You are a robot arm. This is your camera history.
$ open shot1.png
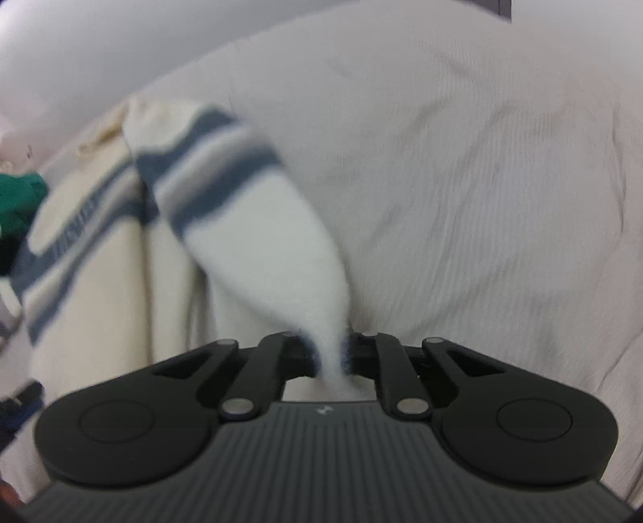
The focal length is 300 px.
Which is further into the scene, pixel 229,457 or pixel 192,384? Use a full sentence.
Ranking pixel 229,457 and pixel 192,384 by depth, the farther comes out as pixel 192,384.

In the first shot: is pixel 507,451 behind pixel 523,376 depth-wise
no

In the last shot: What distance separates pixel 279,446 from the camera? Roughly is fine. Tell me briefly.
The camera is separated from pixel 279,446 by 48 mm.

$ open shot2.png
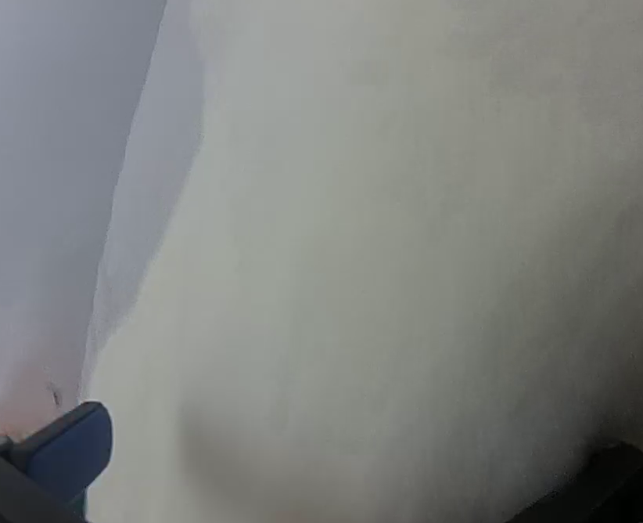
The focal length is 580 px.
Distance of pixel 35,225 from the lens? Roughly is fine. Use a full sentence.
Relative to the camera, pixel 35,225 sits at a depth of 1582 mm.

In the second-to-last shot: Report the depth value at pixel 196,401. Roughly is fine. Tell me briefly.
The scene depth at pixel 196,401 is 58 mm.

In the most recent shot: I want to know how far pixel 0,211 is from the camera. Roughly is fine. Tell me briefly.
Along the camera's viewing axis, pixel 0,211 is 1523 mm out.

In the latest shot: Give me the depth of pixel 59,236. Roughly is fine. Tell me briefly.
By my estimate, pixel 59,236 is 1622 mm from the camera.

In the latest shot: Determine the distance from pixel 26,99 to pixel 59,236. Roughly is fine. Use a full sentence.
The real-world distance between pixel 26,99 and pixel 59,236 is approximately 433 mm.

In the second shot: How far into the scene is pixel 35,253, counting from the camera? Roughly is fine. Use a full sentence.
The estimated depth of pixel 35,253 from the camera is 1617 mm.

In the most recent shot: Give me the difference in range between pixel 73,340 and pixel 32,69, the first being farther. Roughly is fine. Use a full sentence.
From the camera, pixel 73,340 is more distant than pixel 32,69 by 379 mm.

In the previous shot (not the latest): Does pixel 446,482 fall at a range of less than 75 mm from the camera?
yes

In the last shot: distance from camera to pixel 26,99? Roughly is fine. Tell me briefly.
The scene depth at pixel 26,99 is 1426 mm.

